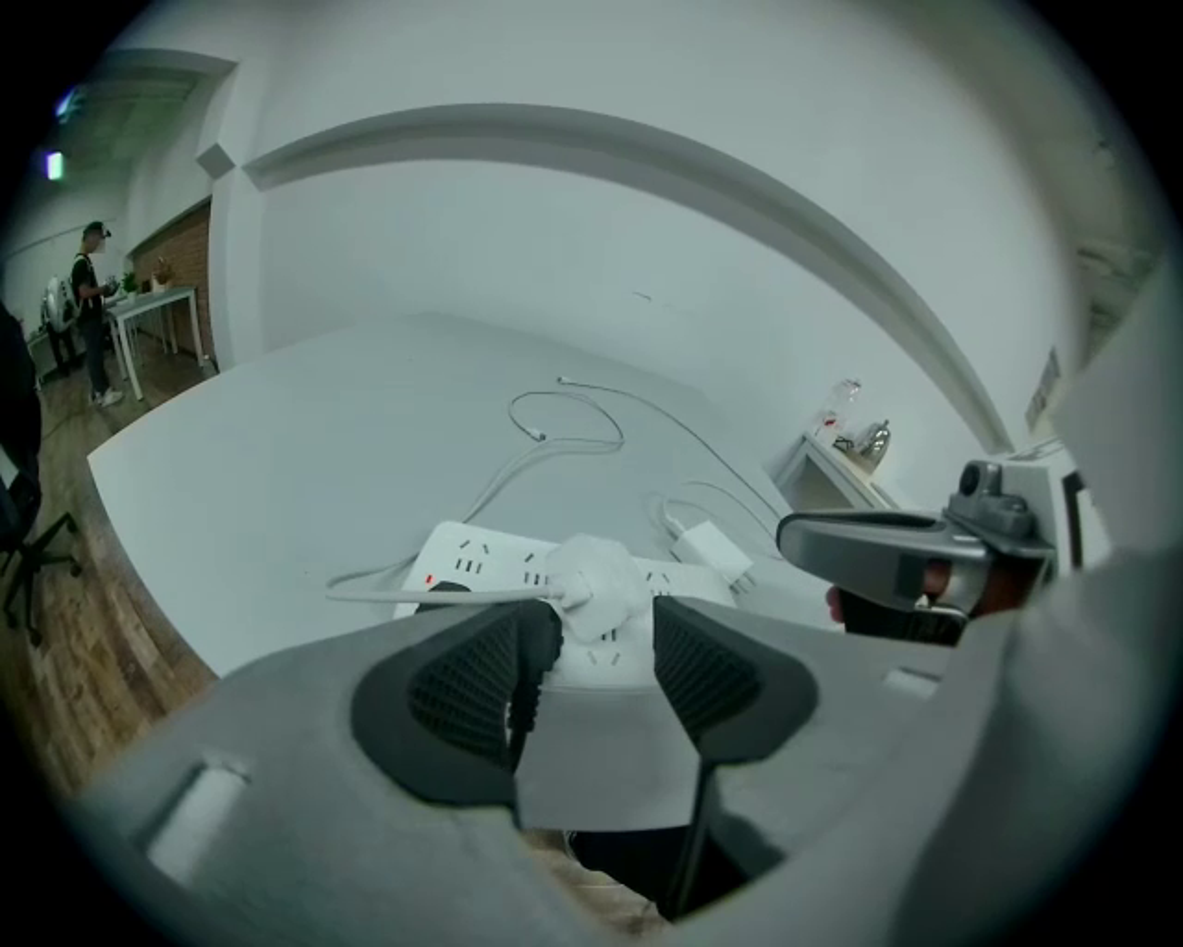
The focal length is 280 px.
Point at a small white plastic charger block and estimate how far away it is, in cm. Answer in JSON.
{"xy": [705, 544], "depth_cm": 24.5}
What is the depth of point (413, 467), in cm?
25.2
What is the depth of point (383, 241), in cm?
80.3
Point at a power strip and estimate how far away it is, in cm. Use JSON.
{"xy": [474, 557], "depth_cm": 17.0}
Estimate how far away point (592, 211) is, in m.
0.737
